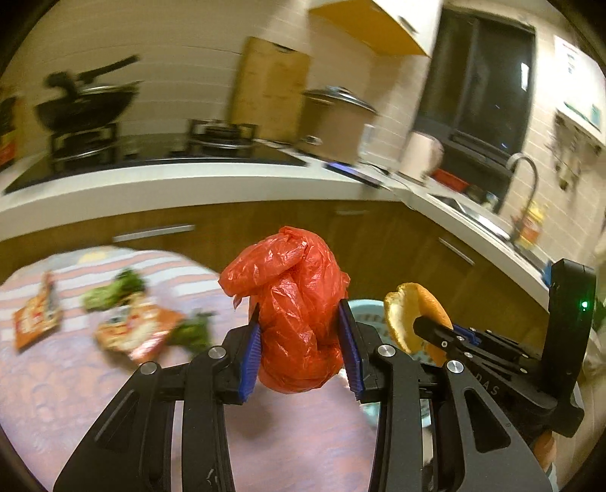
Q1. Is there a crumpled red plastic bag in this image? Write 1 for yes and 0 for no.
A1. 1

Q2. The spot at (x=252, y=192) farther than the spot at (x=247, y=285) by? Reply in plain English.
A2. The gap is 301 mm.

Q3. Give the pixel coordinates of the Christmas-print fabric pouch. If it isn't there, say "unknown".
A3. unknown

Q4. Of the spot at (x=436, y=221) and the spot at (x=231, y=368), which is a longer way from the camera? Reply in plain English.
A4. My answer is the spot at (x=436, y=221).

